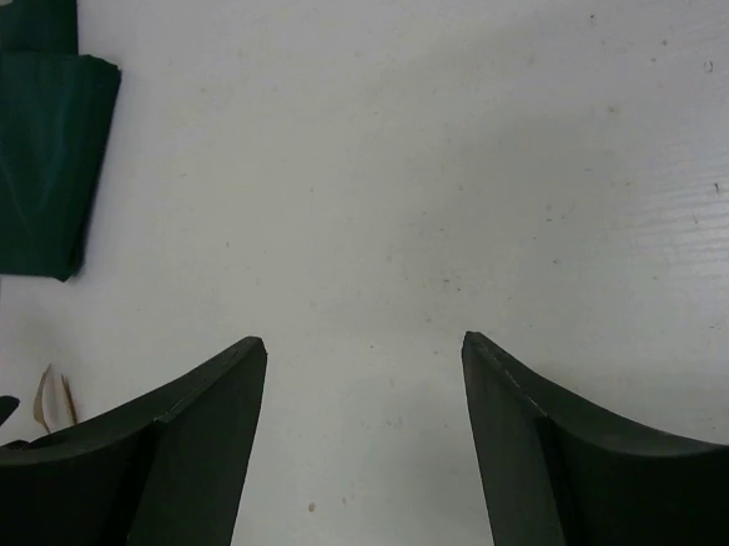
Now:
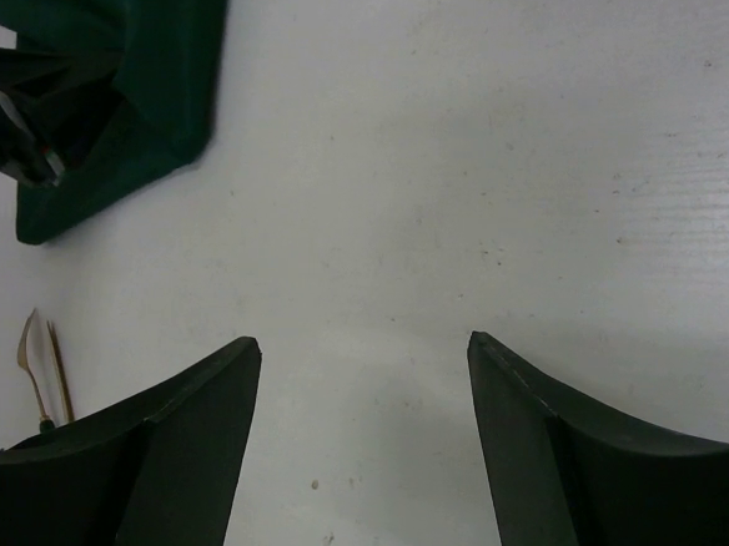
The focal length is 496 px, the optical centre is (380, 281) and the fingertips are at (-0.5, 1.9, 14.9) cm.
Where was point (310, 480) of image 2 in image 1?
[307, 503]
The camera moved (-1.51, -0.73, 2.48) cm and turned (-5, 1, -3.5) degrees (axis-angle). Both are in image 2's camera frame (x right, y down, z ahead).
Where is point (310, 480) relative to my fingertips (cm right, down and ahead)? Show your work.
Match in image 1: (307, 503)
Lens distortion: small
Without the rotation = (307, 503) rotated by (5, -1, 3.5) degrees = (289, 449)
Disparity in y = 449 − 480 = -31 px
Pixels from centre = 449 − 281 = 168 px
Depth = (focal length × move down − pixels from centre × move ahead) ÷ disparity = (496 × (-0.73) − 168 × 2.48) ÷ (-31) = (-362.08 − 416.64) ÷ (-31) = -778.72 ÷ (-31) = 25.1 cm
Right of the camera = (x − centre x) × depth ÷ focal length = (310 − 380) × 25.1 ÷ 496 = -3.5 cm
Down from the camera = (y − centre y) × depth ÷ focal length = (480 − 281) × 25.1 ÷ 496 = 10.1 cm
From the fingertips = (right, down, depth) − fingertips = (-3.5, 10.1, 25.1) − (-0.5, 1.9, 14.9) = (-3.0, 8.2, 10.2) cm
Between the fingers? no
